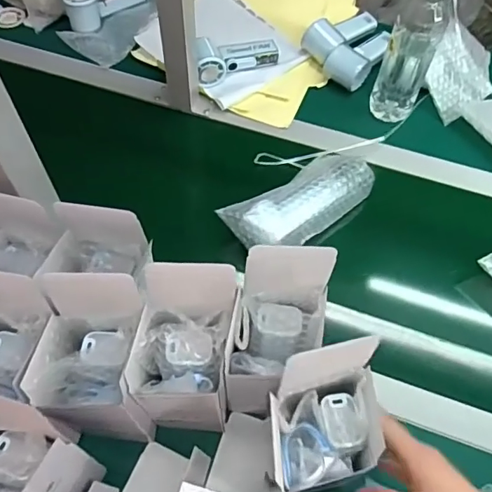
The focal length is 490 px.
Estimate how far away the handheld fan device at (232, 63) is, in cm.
80.4
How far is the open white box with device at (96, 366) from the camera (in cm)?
39.4
